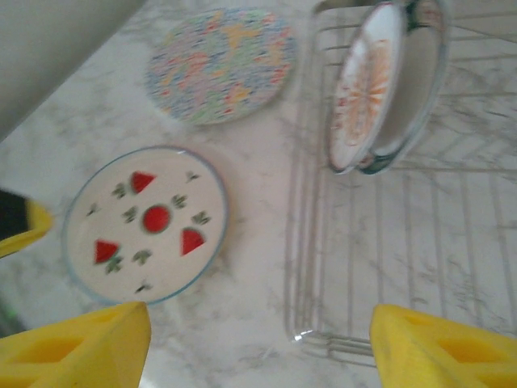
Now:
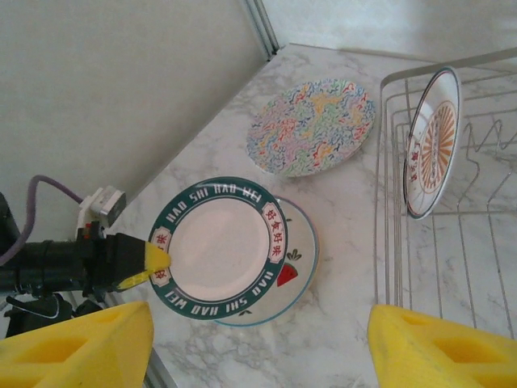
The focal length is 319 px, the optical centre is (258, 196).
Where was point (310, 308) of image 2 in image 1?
[220, 276]
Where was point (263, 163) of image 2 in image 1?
[166, 106]
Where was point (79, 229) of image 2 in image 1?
moved
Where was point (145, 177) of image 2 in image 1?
[14, 117]
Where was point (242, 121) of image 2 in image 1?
[140, 51]
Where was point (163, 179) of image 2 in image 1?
[38, 121]
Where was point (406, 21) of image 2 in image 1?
out of view
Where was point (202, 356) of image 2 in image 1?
hidden
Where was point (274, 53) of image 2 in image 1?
out of view
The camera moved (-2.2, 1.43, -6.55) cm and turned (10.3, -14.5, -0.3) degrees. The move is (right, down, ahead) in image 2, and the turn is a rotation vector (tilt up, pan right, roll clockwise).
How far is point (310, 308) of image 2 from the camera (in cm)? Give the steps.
In image 1: (220, 276)
Lens distortion: small
With the camera's turn undone = (220, 276) rotated by (-10.3, 14.5, 0.3) degrees = (301, 341)
Parallax in y = 341 - 308 = 33 px
Pixels from centre = 341 - 196 = 145 px
Depth = (focal length * move down - pixels from centre * move ahead) / parallax = (319 * 1.43 - 145 * (-6.55)) / 33 = (456.17 - (-949.75)) / 33 = 1405.92 / 33 = 42.6 cm
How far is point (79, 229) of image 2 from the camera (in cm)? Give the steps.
In image 1: it moved, so can't triangulate
Depth ~ 35.2 cm
